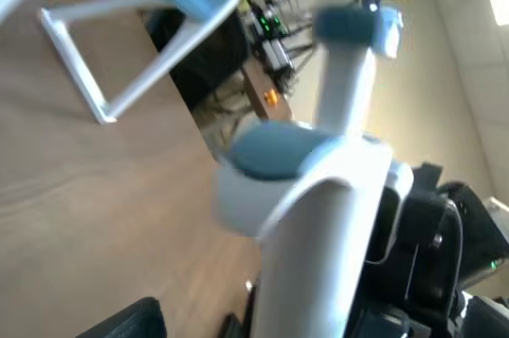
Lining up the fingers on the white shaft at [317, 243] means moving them 3 mm to the right and 28 mm up.
